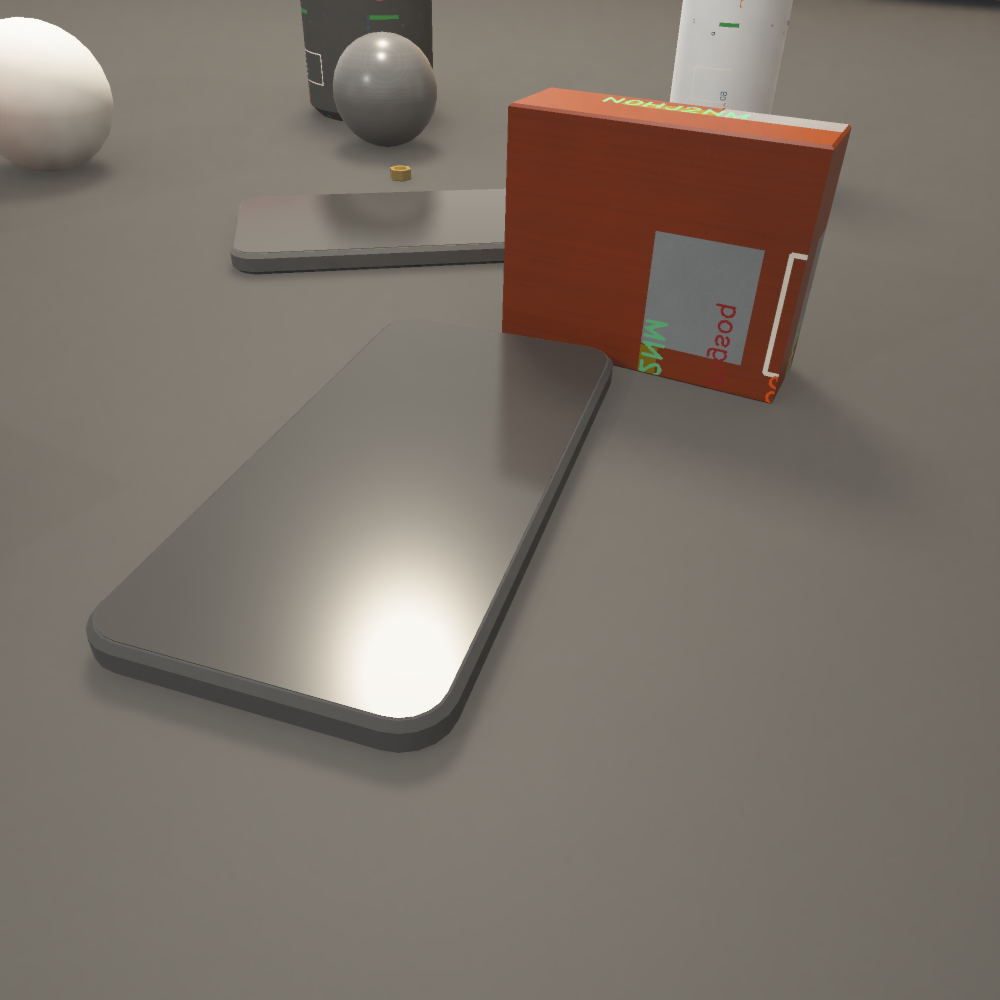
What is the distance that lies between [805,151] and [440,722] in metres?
0.165

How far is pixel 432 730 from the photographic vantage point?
14.5 centimetres

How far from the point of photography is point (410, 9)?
495 millimetres

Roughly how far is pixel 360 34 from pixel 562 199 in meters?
0.321

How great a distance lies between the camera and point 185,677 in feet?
0.498

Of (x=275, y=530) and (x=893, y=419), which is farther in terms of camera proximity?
(x=893, y=419)

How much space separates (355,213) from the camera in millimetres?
358

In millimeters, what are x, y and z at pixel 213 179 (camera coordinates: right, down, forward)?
(-142, -159, 421)

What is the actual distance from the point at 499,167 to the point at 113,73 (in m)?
0.370

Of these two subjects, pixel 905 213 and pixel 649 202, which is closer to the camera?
pixel 649 202

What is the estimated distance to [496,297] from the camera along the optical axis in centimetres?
31.0

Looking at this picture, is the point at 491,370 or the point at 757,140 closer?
the point at 757,140

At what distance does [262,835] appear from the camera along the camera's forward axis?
134 millimetres

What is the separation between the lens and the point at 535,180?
24.7cm

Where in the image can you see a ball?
(50, 97)

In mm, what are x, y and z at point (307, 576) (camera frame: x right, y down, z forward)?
(-39, 15, 171)

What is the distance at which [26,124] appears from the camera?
387 millimetres

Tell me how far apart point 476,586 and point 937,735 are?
89 millimetres
